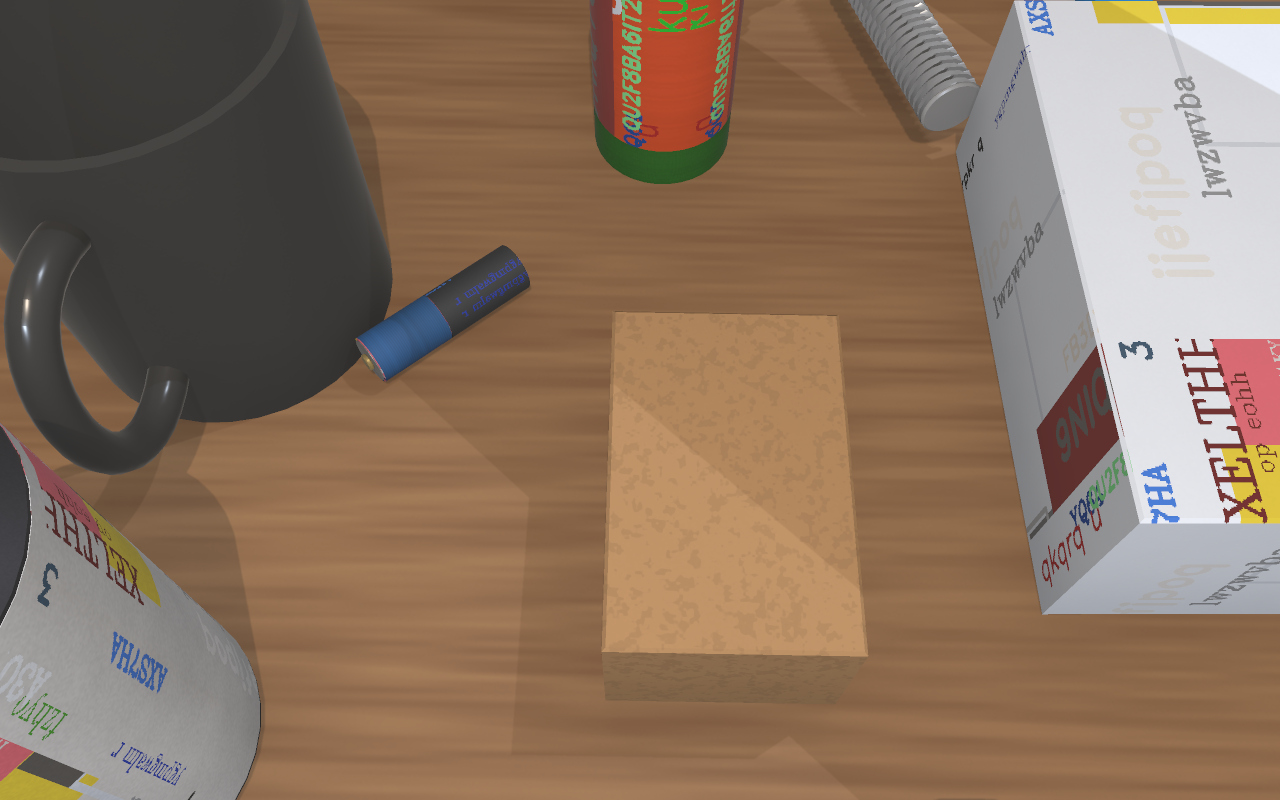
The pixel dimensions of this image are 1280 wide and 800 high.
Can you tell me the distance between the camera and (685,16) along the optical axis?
0.282 meters

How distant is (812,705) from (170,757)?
142 mm

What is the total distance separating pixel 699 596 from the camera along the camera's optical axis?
0.757 feet

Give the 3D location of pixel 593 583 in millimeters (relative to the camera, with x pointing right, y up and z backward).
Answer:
(-12, -47, -277)

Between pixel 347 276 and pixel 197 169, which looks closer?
pixel 197 169

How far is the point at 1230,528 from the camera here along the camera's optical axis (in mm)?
224

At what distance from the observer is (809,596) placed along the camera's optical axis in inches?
9.09

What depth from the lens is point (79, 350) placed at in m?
0.309

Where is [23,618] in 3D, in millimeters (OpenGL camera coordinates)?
(-88, -31, -156)

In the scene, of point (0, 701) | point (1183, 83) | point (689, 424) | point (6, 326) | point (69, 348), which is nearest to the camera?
point (0, 701)

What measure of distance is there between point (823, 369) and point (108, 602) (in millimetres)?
158

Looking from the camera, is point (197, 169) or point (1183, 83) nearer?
point (197, 169)

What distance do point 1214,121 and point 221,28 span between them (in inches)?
10.00

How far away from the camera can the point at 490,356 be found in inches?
12.17

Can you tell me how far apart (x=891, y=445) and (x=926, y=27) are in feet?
0.438

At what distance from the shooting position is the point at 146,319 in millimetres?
253

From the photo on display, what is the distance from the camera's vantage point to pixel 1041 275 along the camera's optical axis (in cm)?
27.4
